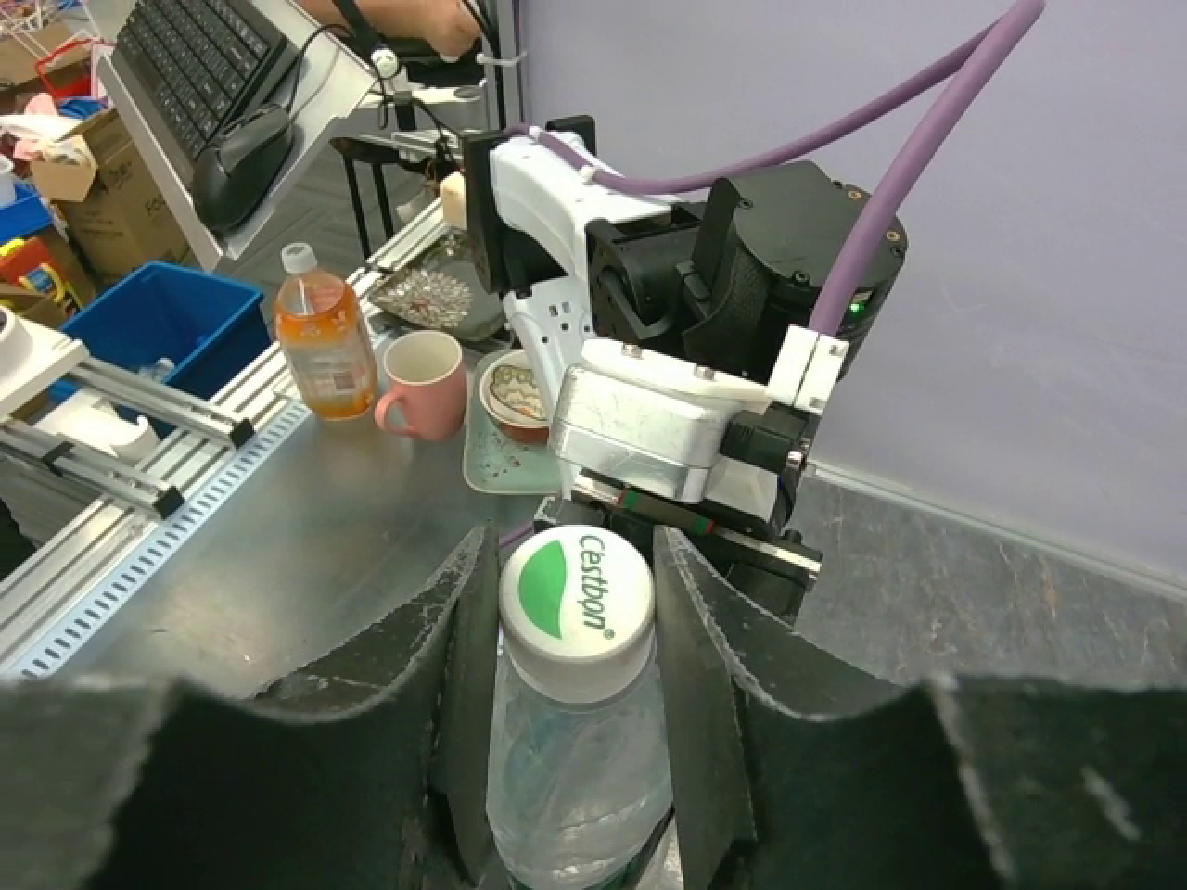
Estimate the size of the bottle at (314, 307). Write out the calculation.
True span ≈ 19.7 cm
Opposite edges: (295, 243), (346, 417)
Span in the image = √((346 − 295)² + (417 − 243)²) = 181 px
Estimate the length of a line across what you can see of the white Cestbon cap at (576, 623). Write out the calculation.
True span ≈ 3.7 cm
Opposite edges: (576, 527), (576, 703)
Span in the image = 703 − 527 = 176 px
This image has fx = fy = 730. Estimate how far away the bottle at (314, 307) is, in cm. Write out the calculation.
Depth = focal length × true span / span in the image = 730 × 19.7 / 181 = 79.5 cm
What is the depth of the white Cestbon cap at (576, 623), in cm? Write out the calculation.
Depth = focal length × true span / span in the image = 730 × 3.7 / 176 = 15.3 cm
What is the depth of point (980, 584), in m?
0.701
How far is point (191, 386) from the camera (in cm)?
143.1
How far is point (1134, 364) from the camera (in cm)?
62.7
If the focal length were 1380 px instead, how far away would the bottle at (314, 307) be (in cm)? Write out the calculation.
Depth = focal length × true span / span in the image = 1380 × 19.7 / 181 = 150.2 cm
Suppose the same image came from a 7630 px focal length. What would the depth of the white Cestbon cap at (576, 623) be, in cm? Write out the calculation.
Depth = focal length × true span / span in the image = 7630 × 3.7 / 176 = 160.4 cm
